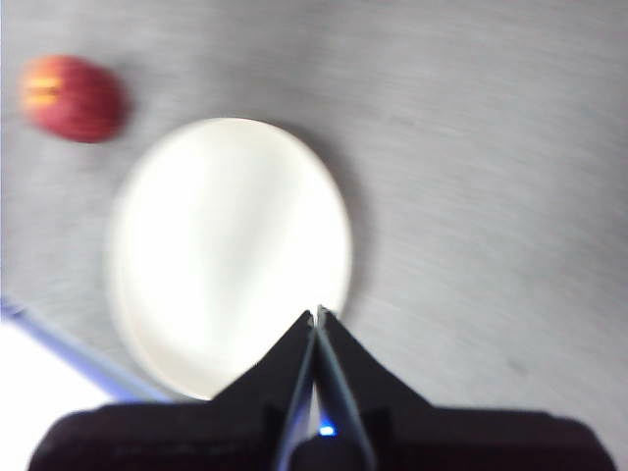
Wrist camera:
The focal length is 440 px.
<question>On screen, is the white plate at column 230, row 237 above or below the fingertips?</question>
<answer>above</answer>
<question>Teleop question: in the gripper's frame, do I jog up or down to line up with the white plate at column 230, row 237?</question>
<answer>down</answer>
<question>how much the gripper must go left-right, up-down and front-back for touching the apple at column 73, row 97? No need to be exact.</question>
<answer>left 8 in / up 2 in / forward 10 in</answer>
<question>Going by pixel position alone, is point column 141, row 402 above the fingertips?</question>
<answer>no</answer>
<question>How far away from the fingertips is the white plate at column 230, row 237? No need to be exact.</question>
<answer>9 in</answer>
